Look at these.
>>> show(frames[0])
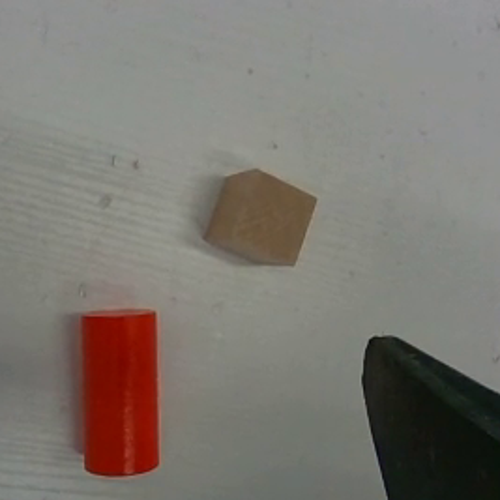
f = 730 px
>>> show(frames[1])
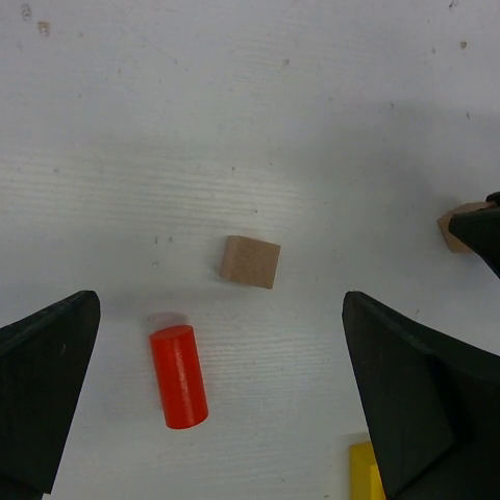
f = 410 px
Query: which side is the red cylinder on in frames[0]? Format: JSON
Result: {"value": "left"}
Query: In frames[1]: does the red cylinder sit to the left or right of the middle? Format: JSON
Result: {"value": "left"}
